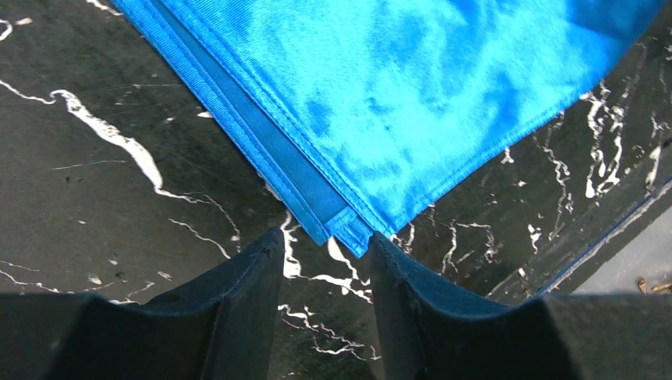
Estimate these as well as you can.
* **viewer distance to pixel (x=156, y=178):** 14.2 centimeters
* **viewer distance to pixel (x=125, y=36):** 11.5 centimeters
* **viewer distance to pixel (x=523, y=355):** 3.6 centimeters
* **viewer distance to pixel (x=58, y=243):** 13.8 centimeters
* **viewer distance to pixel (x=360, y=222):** 18.4 centimeters
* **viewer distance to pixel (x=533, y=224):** 28.4 centimeters
